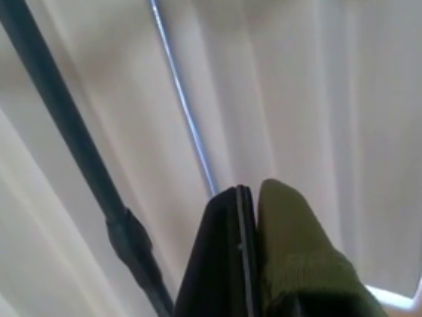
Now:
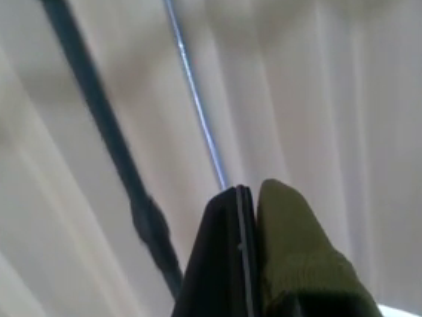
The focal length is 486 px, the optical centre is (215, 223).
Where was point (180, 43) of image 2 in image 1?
[158, 21]
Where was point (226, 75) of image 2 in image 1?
[210, 55]
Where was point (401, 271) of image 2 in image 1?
[391, 256]
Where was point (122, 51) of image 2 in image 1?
[91, 29]
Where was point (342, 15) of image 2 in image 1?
out of view
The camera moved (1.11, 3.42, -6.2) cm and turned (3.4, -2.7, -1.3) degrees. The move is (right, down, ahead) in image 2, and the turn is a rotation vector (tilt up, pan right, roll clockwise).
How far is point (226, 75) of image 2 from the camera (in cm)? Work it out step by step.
In image 1: (210, 55)
Lens distortion: small
With the camera's turn undone = (210, 55) rotated by (-3.4, 2.7, 1.3) degrees = (236, 87)
Shift in y = 87 - 75 = 12 px
Pixels from centre = 87 - 223 = -136 px
Depth = (focal length * move down - pixels from centre * move ahead) / shift = (486 * 3.42 - (-136) * (-6.2)) / 12 = (1662.12 - 843.2) / 12 = 818.92 / 12 = 68.2 cm
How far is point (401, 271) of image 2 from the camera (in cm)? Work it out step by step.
In image 1: (391, 256)
Lens distortion: small
With the camera's turn undone = (391, 256) rotated by (-3.4, 2.7, 1.3) degrees = (417, 290)
Shift in y = 290 - 271 = 19 px
Pixels from centre = 290 - 223 = 67 px
Depth = (focal length * move down - pixels from centre * move ahead) / shift = (486 * 3.42 - 67 * (-6.2)) / 19 = (1662.12 - (-415.4)) / 19 = 2077.52 / 19 = 109.3 cm
